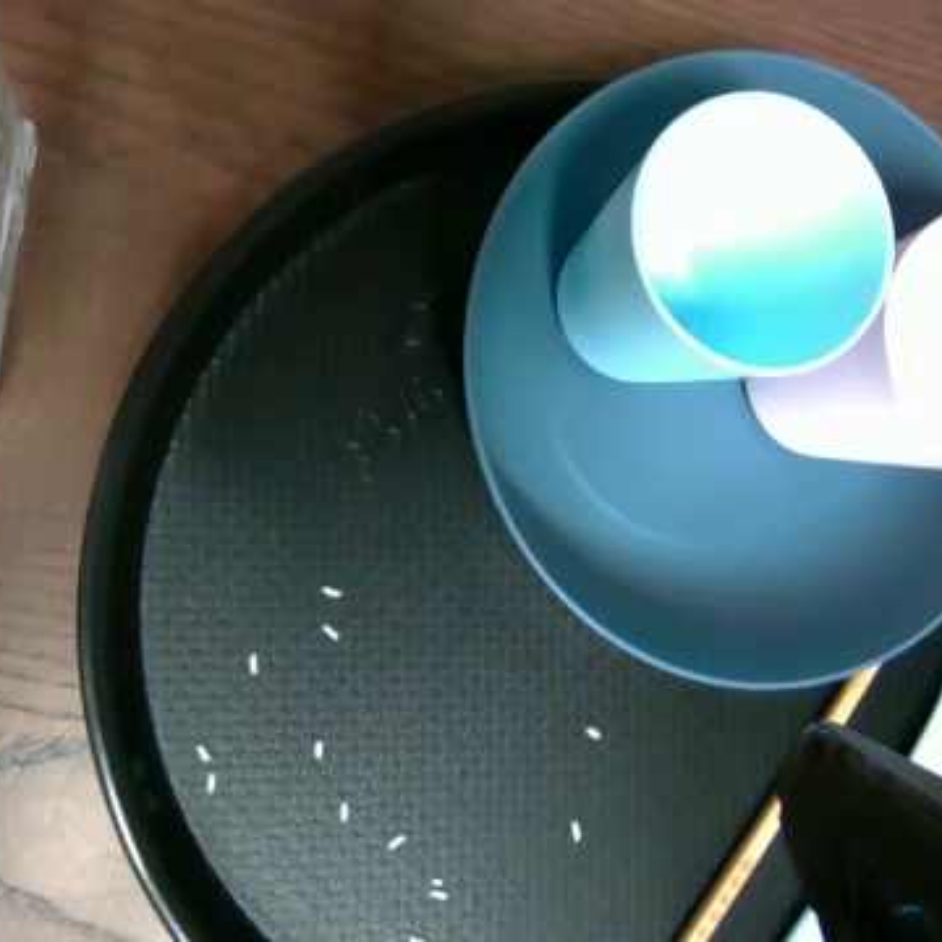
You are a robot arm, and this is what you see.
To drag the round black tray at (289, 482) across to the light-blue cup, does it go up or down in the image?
up
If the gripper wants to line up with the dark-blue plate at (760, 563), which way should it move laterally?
right
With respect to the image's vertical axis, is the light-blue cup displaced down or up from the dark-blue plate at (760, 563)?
up
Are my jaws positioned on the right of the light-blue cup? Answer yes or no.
No.
